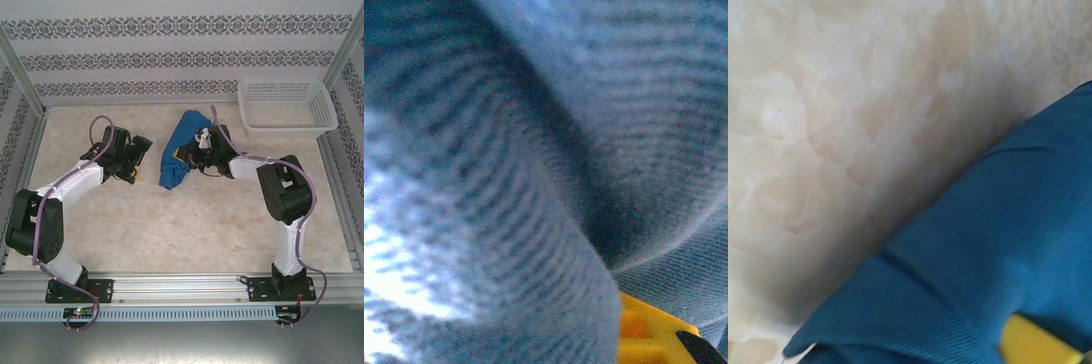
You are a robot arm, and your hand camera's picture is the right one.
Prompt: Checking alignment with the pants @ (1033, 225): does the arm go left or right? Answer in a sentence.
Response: To line up with the pants @ (1033, 225), the gripper must shift right.

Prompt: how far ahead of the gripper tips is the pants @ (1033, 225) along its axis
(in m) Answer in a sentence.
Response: Ignoring sideways offset, the pants @ (1033, 225) is ahead of the fingertips along the tool axis by 0.089m.

